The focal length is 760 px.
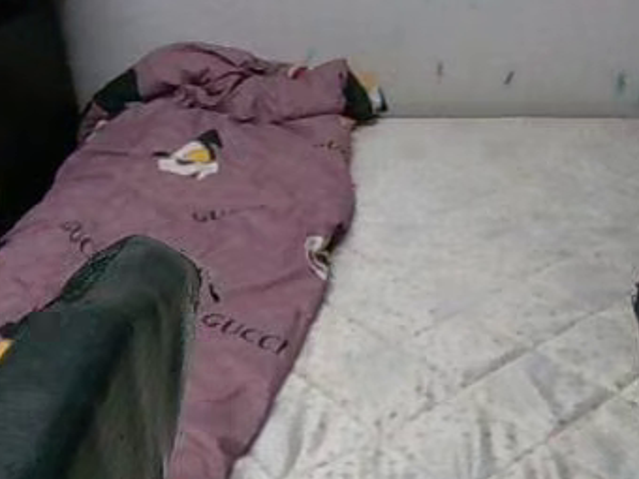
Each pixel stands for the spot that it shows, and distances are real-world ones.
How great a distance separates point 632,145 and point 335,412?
0.724 m

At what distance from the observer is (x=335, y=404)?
68.3cm

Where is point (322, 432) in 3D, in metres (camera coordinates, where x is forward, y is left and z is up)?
(0.652, -0.003, -0.165)

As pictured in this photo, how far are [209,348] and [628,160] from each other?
698 mm

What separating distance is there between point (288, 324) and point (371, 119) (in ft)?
1.969

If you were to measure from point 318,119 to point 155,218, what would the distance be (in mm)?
348

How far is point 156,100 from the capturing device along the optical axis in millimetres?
1289

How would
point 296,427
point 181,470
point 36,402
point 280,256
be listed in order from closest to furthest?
1. point 36,402
2. point 181,470
3. point 296,427
4. point 280,256

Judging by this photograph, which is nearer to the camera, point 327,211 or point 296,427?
point 296,427

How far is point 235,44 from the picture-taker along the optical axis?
1.338 metres

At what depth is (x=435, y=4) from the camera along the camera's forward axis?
124.7 cm

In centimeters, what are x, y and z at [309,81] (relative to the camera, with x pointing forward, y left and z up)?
(123.8, 1.5, 25.3)

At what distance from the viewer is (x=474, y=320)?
777mm

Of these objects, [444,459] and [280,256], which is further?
[280,256]

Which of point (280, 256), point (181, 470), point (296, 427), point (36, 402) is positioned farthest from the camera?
point (280, 256)

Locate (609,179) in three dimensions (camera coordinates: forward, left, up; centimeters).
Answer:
(104.3, -40.4, 8.3)

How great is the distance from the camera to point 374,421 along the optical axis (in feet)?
2.158

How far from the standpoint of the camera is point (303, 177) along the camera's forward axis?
3.393ft

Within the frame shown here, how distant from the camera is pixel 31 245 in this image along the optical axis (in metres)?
0.943

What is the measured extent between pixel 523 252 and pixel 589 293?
4.25 inches

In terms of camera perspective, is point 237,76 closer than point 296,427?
No

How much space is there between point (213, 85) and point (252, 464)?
2.595 feet

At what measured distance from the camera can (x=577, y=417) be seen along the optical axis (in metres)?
0.637
